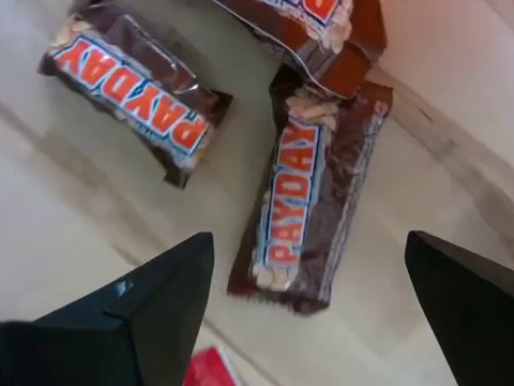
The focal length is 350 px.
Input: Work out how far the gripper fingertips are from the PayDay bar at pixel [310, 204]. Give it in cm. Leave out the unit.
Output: 2
